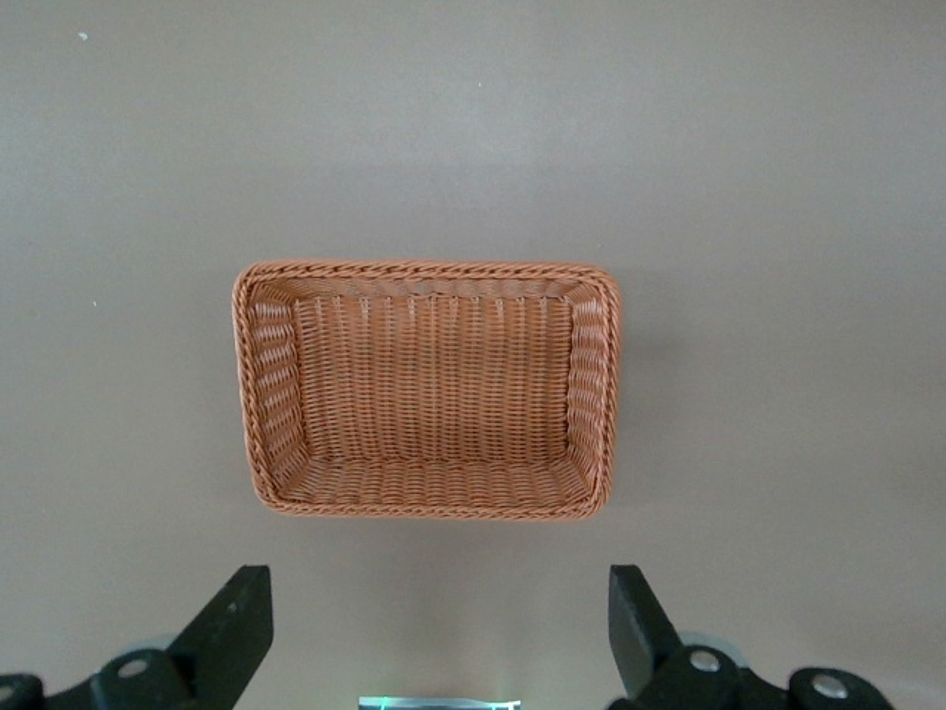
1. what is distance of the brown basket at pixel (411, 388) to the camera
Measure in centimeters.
57.7
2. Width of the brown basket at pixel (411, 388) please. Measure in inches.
9.3
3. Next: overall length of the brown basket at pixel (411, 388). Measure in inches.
13.2
